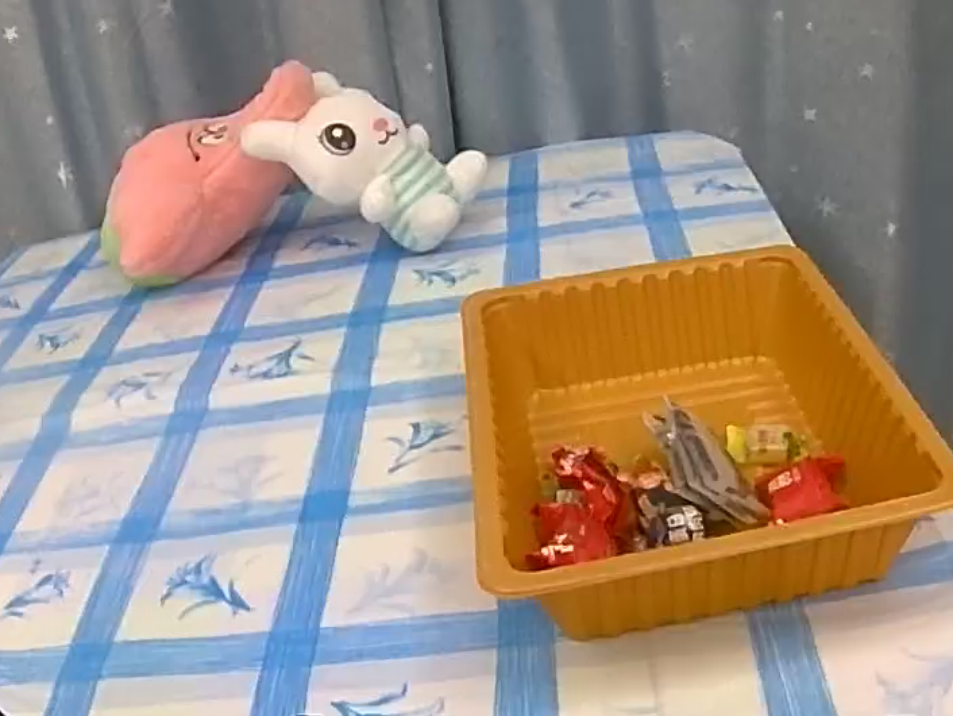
Operator: If I poke the left side of the white bunny toy, as seen in the image, does it move closer to the pink plush?
Robot: No
Operator: Which side edge, right or left, could the pink plush reach with the shorter sideways trip?
Robot: Left
Operator: If the camera pans steadily, which direction, left or right, makes the orange tray at [729, 334] drop out of view soonest?
Robot: Left
